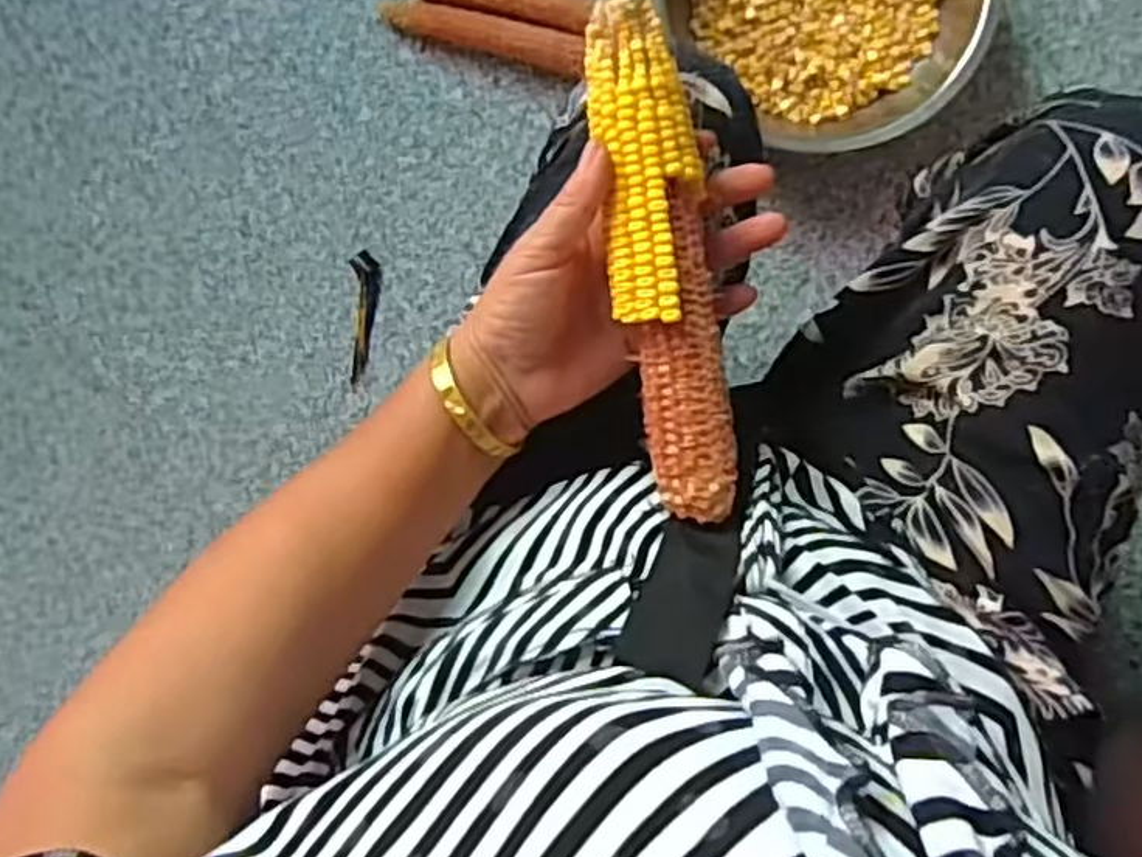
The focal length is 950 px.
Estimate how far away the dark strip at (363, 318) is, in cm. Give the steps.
Edge pixels: (363, 249), (364, 376)
True span ≈ 11.8 cm
Span in the image = √((364 - 363)² + (376 - 249)²) = 127 px
Distance = focal length × true span / span in the image = 950 × 11.8 / 127 = 88.3 cm
